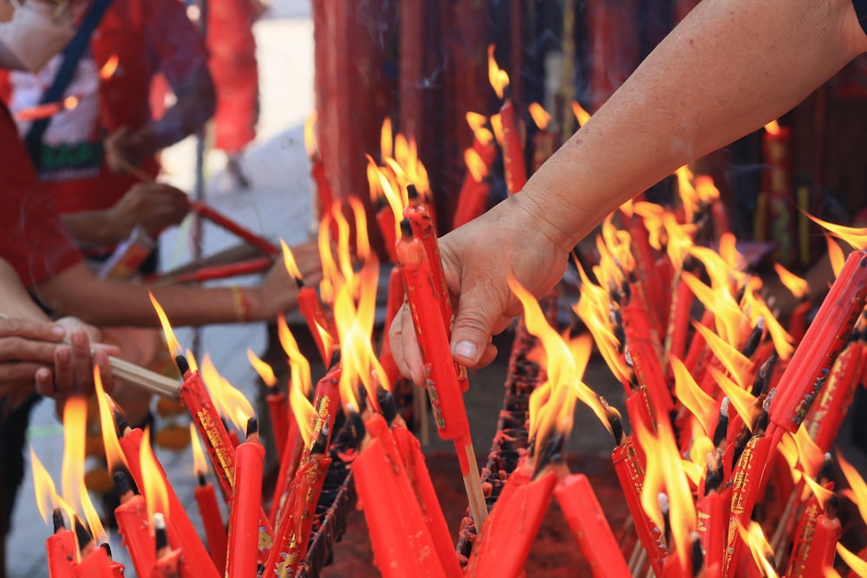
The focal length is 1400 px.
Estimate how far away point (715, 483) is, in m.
0.958
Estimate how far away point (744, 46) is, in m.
1.164
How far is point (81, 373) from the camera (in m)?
1.510
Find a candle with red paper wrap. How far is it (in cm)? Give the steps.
Location: (439, 366)
Edge pixels: (402, 223), (480, 524)
Span in the image = sqrt((480 - 402)**2 + (524 - 223)**2) = 311 px
Physical span ~ 23.0 cm
Distance = focal length * physical span / span in the image = 1400 * 23.0 / 311 = 103.5 cm
